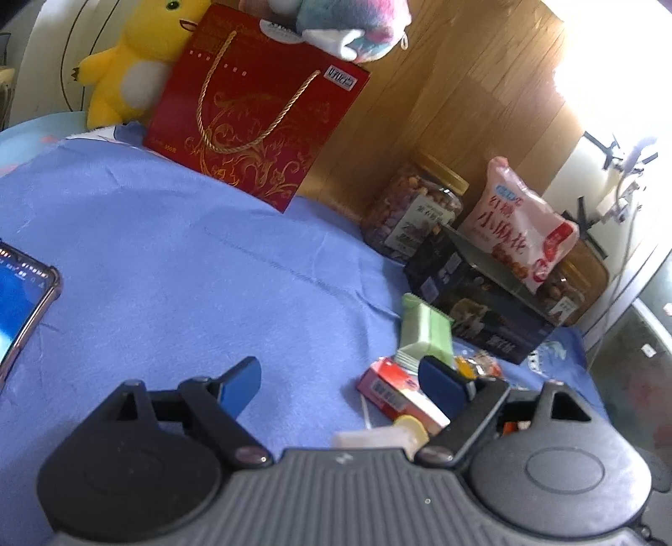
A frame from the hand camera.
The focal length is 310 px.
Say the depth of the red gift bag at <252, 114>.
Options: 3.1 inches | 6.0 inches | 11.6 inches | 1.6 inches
11.6 inches
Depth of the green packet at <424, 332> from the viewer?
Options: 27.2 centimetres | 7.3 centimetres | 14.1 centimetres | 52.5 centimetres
27.2 centimetres
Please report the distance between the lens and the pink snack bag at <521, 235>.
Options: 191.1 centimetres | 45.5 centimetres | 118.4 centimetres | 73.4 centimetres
45.5 centimetres
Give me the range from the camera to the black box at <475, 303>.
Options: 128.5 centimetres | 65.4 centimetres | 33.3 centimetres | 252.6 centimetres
33.3 centimetres
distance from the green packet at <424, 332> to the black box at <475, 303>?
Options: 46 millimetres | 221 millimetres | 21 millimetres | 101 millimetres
101 millimetres
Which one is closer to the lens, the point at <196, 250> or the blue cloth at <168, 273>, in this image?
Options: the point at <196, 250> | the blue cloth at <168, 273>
the blue cloth at <168, 273>
